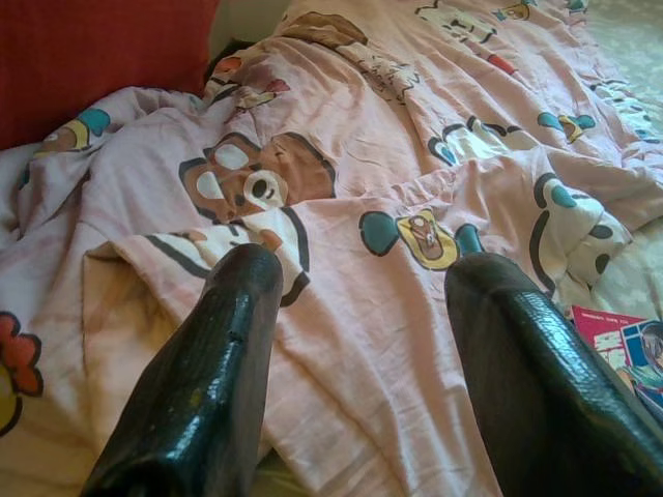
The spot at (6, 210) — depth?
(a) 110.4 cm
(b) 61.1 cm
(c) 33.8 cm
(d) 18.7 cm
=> (c)
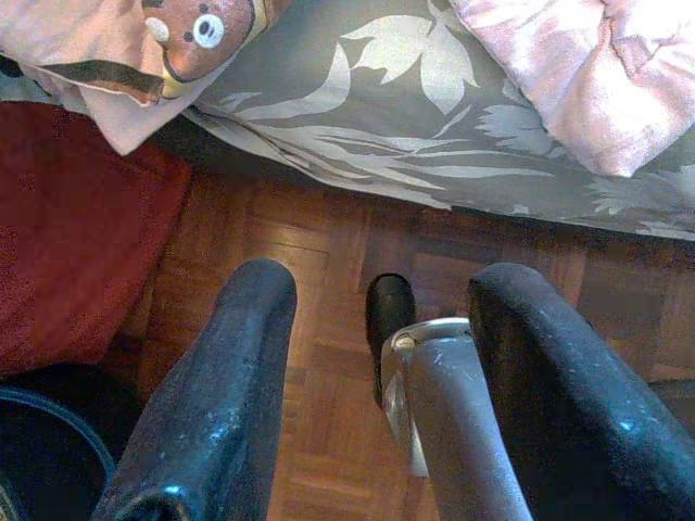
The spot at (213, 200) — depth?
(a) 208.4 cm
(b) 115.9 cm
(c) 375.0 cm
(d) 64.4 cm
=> (d)
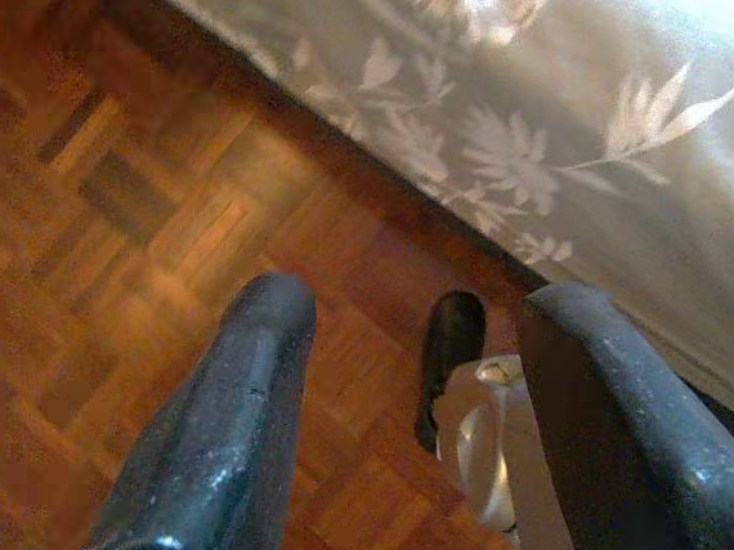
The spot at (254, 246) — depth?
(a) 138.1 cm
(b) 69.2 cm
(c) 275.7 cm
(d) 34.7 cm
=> (b)
